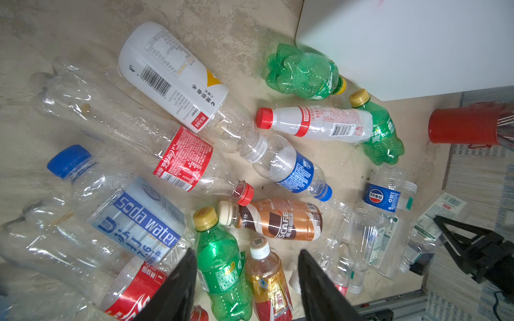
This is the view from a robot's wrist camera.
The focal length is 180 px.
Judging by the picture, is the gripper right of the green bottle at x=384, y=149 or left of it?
left
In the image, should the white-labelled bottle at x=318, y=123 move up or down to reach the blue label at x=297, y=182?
down
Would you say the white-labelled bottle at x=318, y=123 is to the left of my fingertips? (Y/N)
N.
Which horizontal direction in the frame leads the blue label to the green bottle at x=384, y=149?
right
